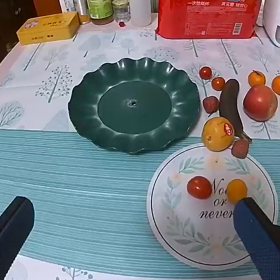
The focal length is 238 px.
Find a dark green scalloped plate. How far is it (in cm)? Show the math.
Location: (86, 102)
Edge pixels: (67, 107), (200, 104)
Size in pixels = √((200 - 67)² + (107 - 104)²) = 133 px
True size ≈ 24.0 cm
Depth = focal length · true size / size in pixels = 238 · 24.0 / 133 = 42.9 cm
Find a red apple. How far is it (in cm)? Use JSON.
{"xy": [260, 102], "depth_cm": 36.7}
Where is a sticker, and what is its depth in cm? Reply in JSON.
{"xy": [228, 129], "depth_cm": 34.1}
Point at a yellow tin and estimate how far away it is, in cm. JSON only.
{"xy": [47, 27], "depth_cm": 61.7}
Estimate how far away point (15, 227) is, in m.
0.088
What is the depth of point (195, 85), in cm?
43.3
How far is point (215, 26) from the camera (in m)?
0.552
